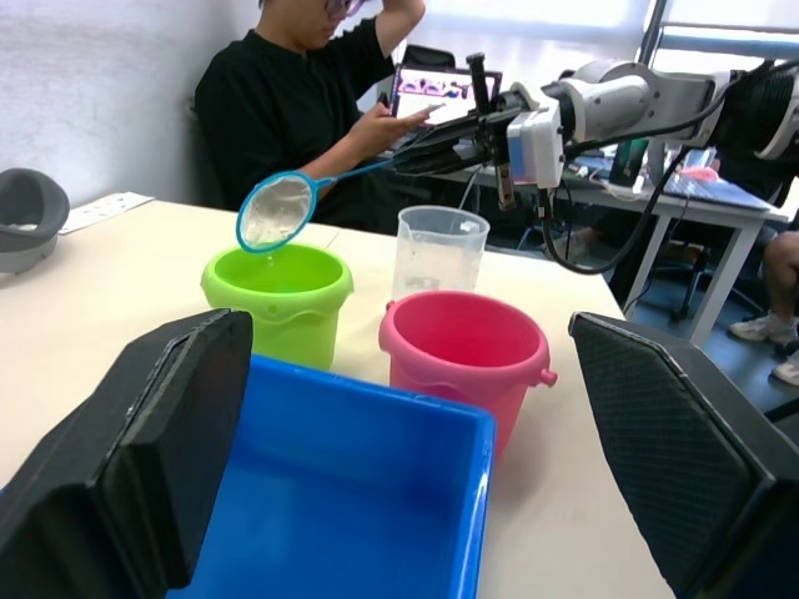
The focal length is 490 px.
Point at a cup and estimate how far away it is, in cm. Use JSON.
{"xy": [440, 240], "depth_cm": 51.3}
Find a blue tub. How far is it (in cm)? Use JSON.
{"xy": [403, 492], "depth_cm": 29.8}
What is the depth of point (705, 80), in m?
0.380
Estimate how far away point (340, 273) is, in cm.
42.3
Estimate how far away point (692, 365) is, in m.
0.070
